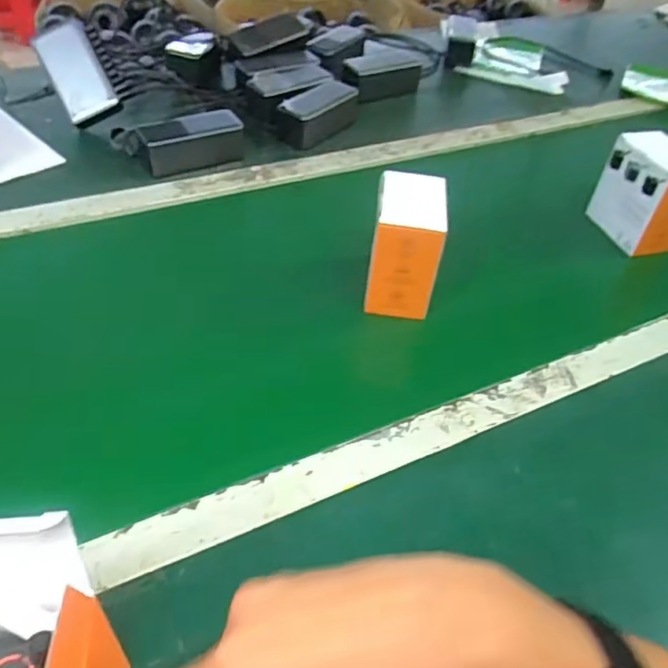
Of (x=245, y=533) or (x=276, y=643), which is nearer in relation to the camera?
(x=276, y=643)

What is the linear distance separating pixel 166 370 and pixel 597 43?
1.42 metres

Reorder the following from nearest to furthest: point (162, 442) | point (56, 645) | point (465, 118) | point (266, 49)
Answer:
point (56, 645) → point (162, 442) → point (266, 49) → point (465, 118)

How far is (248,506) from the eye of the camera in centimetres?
44.2

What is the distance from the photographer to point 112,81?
79.6cm

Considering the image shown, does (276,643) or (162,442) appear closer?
(276,643)

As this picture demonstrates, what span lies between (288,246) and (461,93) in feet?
1.74

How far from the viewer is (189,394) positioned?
1.987 ft

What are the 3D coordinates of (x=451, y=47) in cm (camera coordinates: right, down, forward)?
(21.7, -52.9, 109.7)

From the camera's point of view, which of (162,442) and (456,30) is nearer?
(162,442)

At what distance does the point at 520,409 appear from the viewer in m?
0.53

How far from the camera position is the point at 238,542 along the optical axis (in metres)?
0.42

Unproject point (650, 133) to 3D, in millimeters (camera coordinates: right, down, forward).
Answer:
(383, -242, 719)

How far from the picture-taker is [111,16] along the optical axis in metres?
1.81

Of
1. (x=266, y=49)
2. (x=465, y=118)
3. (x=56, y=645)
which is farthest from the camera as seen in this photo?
(x=465, y=118)

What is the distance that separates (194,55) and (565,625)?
0.90m

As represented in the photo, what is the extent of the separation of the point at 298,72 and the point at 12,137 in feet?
1.34

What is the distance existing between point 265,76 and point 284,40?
5.14 inches

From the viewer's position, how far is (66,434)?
0.57m

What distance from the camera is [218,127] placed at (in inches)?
30.04

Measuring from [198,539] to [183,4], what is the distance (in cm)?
220.9

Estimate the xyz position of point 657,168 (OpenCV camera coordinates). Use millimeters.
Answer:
(368, -188, 676)

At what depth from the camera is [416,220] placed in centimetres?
55.2
